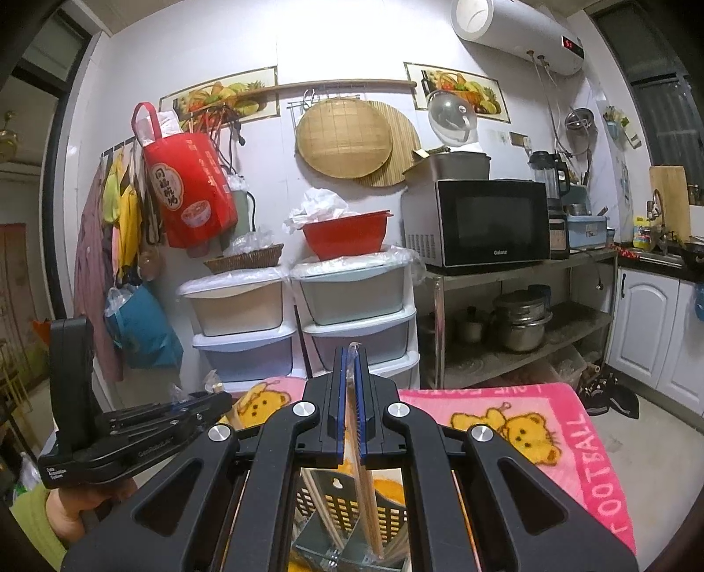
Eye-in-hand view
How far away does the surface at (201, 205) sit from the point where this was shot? It's roughly 75.2 centimetres from the lens.
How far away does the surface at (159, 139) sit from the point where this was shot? It's roughly 58.3 centimetres from the lens.
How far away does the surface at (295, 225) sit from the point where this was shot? It's roughly 74.8 centimetres from the lens.
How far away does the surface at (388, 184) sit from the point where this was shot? It's roughly 101.6 centimetres from the lens.
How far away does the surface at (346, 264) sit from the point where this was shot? It's roughly 70.7 centimetres from the lens.
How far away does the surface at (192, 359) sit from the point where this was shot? It's roughly 104.2 centimetres from the lens.
